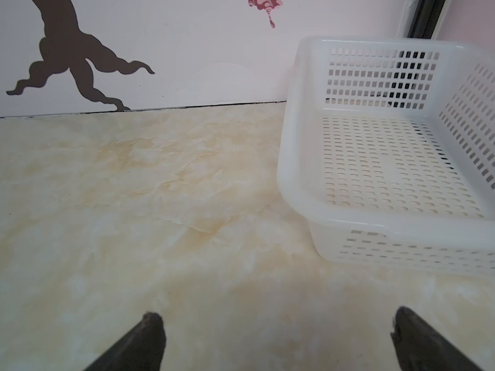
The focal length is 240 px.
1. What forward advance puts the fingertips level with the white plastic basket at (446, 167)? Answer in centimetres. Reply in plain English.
The gripper's remaining advance to be level with the white plastic basket is 22.8 cm.
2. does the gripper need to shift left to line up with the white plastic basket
nope
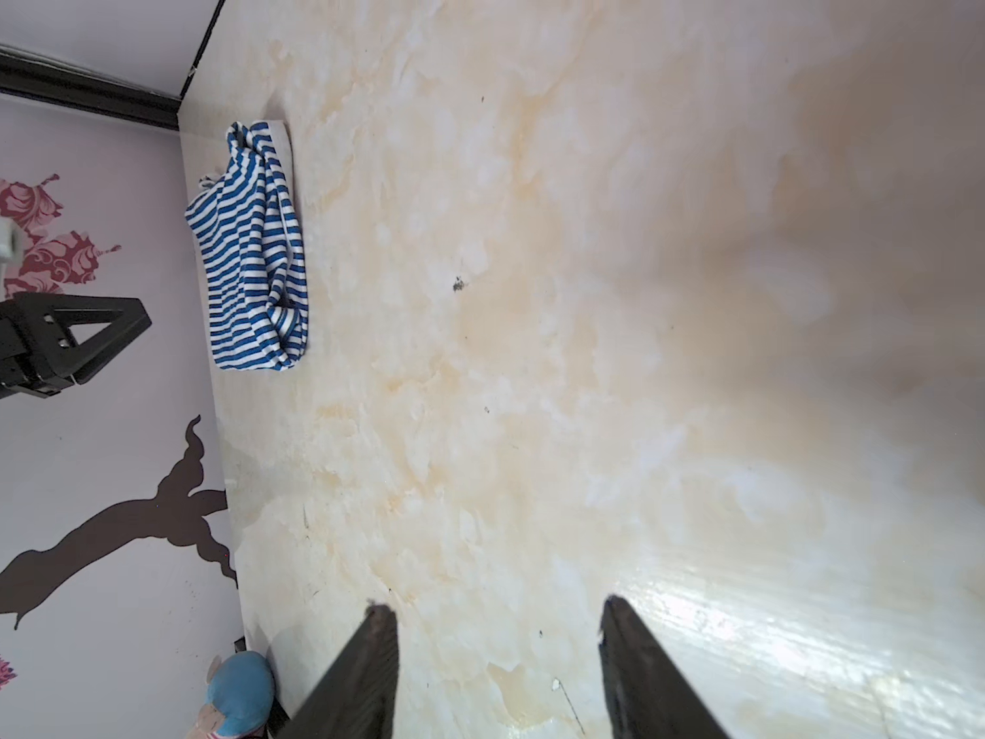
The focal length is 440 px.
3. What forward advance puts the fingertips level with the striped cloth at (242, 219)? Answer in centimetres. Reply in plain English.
The gripper's remaining advance to be level with the striped cloth at (242, 219) is 32.3 cm.
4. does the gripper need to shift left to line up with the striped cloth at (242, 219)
yep
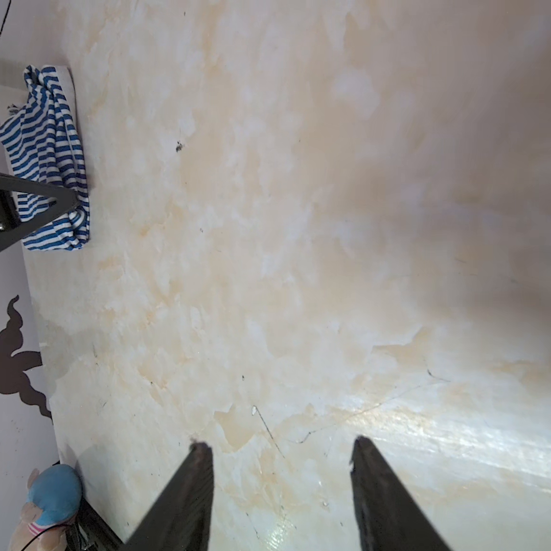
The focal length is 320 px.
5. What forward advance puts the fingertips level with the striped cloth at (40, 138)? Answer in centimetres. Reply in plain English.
The gripper's remaining advance to be level with the striped cloth is 32.9 cm.
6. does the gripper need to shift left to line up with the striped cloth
yep
